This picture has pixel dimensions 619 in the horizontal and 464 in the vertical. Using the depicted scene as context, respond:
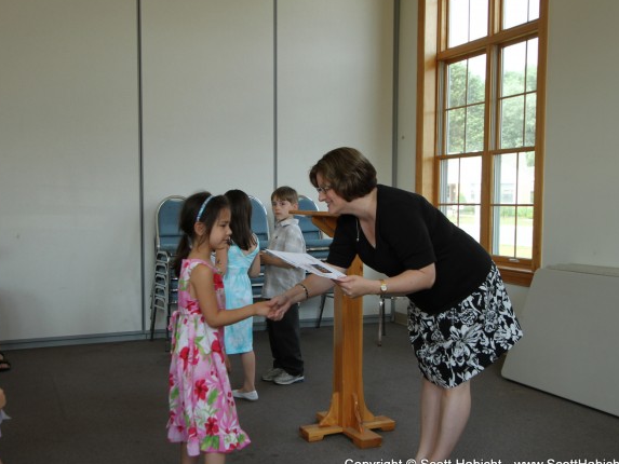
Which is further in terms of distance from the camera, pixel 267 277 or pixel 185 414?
pixel 267 277

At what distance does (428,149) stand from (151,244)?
2.72 metres

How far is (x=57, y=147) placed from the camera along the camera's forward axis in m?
5.15

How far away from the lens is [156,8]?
543 centimetres

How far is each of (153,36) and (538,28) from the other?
122 inches

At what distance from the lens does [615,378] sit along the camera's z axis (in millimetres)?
3631

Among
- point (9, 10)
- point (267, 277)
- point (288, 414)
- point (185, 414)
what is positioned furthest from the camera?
point (9, 10)

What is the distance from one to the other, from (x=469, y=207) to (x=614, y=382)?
2.38 meters

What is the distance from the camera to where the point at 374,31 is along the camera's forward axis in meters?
6.31

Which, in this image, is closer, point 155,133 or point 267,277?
point 267,277

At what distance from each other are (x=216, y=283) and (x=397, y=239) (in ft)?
2.48

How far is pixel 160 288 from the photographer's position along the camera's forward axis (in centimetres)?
537

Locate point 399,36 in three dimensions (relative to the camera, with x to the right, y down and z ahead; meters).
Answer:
(0.89, -1.94, 6.36)

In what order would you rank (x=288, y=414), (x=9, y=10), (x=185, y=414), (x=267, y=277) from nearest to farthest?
(x=185, y=414) → (x=288, y=414) → (x=267, y=277) → (x=9, y=10)

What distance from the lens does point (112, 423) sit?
3394 millimetres

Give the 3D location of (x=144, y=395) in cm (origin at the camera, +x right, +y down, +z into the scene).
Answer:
(-102, 101, 390)

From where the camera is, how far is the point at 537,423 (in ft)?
11.4

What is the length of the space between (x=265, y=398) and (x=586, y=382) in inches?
74.6

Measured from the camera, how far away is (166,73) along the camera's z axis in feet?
18.0

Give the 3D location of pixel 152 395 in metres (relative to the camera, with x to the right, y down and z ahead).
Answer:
(-0.97, 1.01, 3.90)

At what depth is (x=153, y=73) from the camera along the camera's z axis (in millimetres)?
5441

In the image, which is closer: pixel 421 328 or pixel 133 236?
pixel 421 328

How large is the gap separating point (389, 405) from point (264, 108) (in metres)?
3.16
